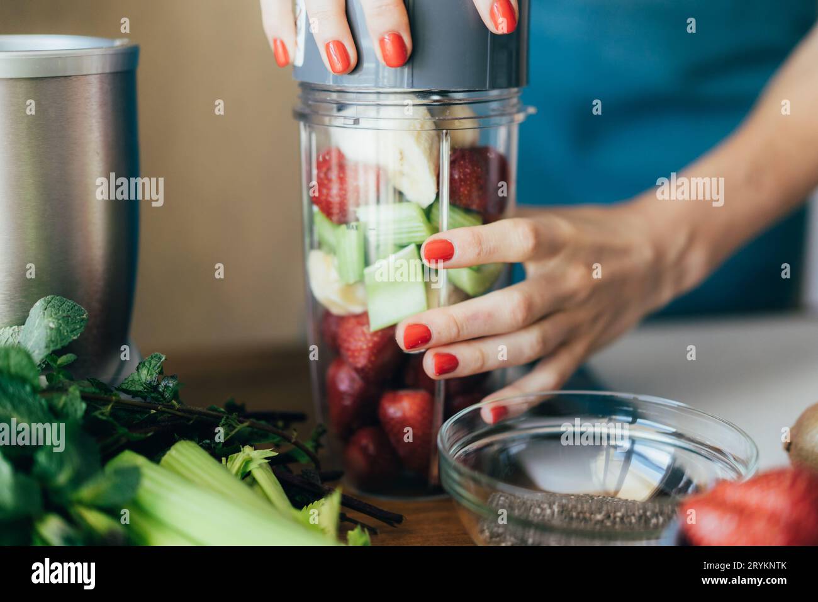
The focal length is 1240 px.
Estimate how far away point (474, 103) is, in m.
0.478
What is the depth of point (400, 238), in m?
0.474
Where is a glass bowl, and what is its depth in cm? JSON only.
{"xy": [585, 467], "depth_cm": 46.7}
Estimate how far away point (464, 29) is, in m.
0.456
